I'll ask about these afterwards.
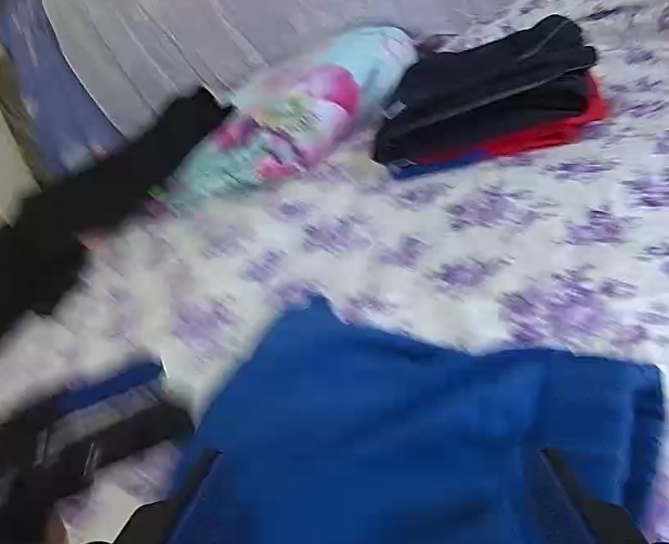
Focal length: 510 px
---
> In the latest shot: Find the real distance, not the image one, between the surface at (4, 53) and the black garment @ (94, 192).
The distance separating the surface at (4, 53) and the black garment @ (94, 192) is roughly 1.298 m.
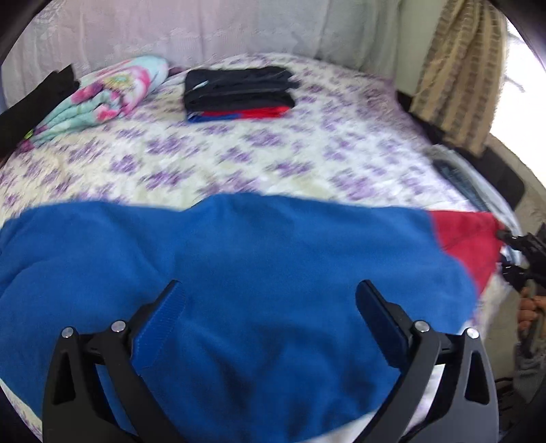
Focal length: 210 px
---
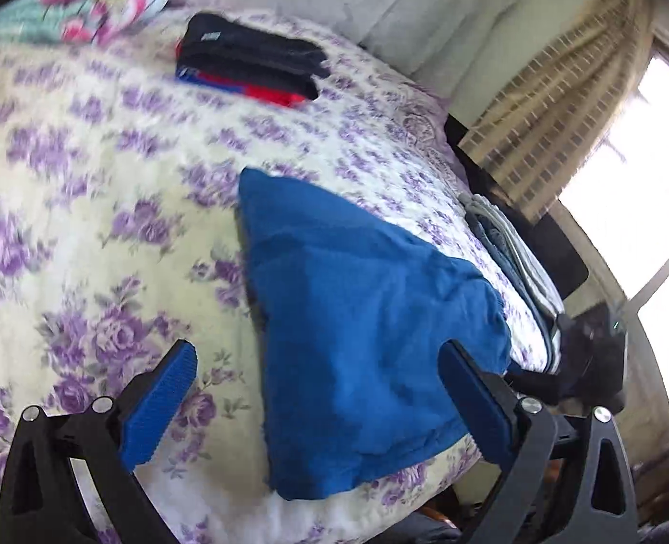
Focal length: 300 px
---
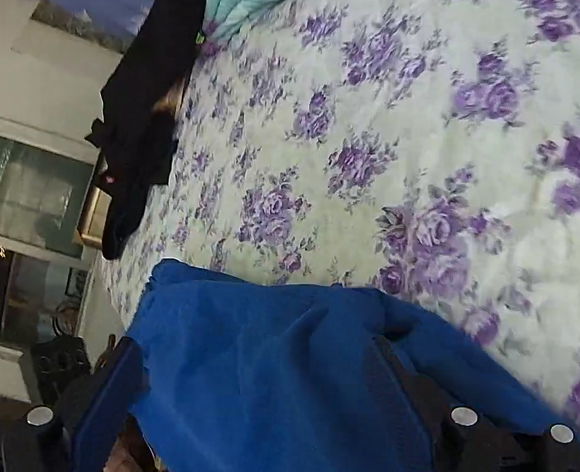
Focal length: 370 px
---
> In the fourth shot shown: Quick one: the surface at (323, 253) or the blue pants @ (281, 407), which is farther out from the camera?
Of the blue pants @ (281, 407) and the surface at (323, 253), the one farther from the camera is the surface at (323, 253).
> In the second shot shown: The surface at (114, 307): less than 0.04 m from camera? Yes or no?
No
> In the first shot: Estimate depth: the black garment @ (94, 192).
The distance from the camera to the black garment @ (94, 192) comes out to 0.907 m.
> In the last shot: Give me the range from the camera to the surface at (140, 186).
The surface at (140, 186) appears at a camera distance of 0.715 m.
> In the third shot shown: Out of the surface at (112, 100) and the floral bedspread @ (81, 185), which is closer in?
Measured from the camera, the closer of the surface at (112, 100) and the floral bedspread @ (81, 185) is the floral bedspread @ (81, 185).
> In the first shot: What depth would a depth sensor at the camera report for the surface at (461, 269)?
In camera coordinates, the surface at (461, 269) has a depth of 0.368 m.
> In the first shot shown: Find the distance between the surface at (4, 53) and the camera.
Measured from the camera, the surface at (4, 53) is 1.561 m away.
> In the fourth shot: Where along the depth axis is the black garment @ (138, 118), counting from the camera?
The distance between the lens and the black garment @ (138, 118) is 0.684 m.
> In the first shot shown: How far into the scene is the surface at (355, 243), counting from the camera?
The depth at the surface at (355, 243) is 0.483 m.
